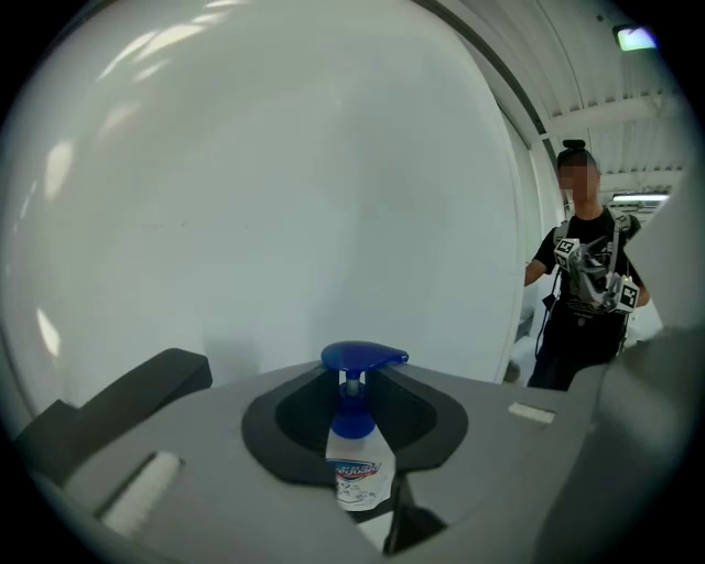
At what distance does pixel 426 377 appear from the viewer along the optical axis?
0.244 ft

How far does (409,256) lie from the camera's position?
0.624ft

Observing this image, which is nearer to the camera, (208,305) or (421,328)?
(208,305)

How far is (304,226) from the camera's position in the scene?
144 mm

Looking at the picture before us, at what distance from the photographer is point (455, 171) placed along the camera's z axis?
8.60 inches

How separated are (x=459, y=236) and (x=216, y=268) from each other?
0.306m

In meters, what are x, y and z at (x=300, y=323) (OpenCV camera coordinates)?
(-0.050, 0.040, 0.149)

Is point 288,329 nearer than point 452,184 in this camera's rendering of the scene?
Yes

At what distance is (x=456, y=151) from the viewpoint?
0.719 feet

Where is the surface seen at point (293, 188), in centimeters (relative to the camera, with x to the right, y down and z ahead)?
(-5.5, -8.4, 13.6)

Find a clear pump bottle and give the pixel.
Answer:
[359, 462]

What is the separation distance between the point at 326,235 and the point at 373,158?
10.9 centimetres

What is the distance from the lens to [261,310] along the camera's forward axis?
0.443 ft

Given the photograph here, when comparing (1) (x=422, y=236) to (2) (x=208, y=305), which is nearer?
(2) (x=208, y=305)

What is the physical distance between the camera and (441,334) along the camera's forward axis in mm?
225

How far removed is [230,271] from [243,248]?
0.90 inches

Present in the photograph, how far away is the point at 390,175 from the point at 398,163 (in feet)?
0.080

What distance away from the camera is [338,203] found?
0.154m
